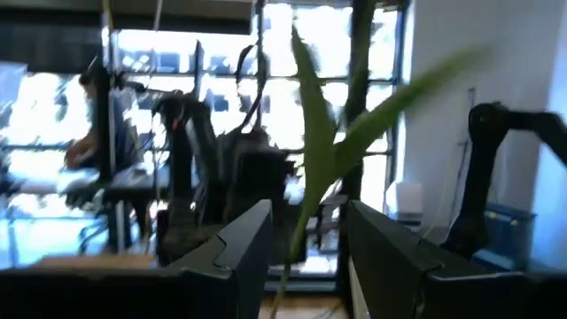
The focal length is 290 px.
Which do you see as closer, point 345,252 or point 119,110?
point 345,252

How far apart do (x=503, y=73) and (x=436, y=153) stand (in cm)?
84.6

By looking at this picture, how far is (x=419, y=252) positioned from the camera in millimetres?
65

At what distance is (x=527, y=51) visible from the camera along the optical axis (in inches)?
87.53

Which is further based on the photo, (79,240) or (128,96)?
(79,240)

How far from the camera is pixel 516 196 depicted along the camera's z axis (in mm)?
2441

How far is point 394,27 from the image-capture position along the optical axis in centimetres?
257.6

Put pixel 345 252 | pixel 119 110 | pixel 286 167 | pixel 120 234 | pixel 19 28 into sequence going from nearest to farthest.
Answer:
pixel 286 167 → pixel 345 252 → pixel 119 110 → pixel 120 234 → pixel 19 28

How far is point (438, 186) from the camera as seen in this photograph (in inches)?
110.74

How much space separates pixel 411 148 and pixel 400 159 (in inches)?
5.95

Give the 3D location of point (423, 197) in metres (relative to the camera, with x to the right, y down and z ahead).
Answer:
(1.394, 0.357, 2.912)

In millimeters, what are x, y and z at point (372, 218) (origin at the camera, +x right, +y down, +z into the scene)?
(27, 17, 89)

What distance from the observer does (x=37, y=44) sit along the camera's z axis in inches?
97.86

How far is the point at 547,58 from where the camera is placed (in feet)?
7.16

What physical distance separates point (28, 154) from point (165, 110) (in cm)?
313.3

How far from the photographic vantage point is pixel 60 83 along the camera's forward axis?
101.31 inches

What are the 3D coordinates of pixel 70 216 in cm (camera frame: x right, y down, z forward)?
(-227.1, 57.3, 298.5)

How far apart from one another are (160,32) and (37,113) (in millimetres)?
1405

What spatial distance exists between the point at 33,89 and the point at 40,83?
9.7 centimetres

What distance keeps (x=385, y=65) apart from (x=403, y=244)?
2905 millimetres

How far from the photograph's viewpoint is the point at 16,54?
8.165ft

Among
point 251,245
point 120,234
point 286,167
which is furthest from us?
point 120,234
